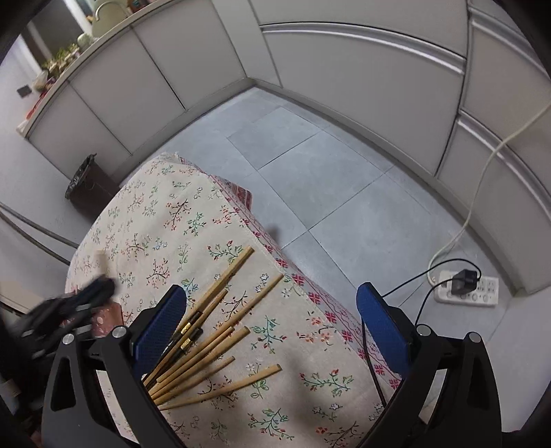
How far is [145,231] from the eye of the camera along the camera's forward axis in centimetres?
33.9

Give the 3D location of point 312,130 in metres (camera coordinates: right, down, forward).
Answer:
(0.156, -0.371, 0.738)

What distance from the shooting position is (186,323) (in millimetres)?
243

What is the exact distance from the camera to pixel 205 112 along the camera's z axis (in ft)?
3.531

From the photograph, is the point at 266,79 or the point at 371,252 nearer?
the point at 371,252

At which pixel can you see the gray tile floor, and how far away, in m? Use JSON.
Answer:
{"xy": [310, 165], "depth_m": 0.657}

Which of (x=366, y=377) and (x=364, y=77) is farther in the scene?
(x=364, y=77)

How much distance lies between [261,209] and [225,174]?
9.26 inches

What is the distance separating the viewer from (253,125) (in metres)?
0.864

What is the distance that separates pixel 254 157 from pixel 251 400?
0.735 meters

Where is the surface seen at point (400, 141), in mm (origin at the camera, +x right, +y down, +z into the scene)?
(345, -231, 458)

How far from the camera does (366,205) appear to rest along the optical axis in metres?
0.536

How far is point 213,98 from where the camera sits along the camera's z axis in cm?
103.3

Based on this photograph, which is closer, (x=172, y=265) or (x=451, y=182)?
(x=172, y=265)

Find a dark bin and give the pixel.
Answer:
(90, 186)

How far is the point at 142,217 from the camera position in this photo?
1.194 feet

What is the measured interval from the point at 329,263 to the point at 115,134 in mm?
1209

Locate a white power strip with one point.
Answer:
(486, 298)

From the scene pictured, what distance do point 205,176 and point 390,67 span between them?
46.9 cm

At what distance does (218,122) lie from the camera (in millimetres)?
985

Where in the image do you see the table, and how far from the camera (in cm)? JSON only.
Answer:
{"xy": [144, 221], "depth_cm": 35.2}
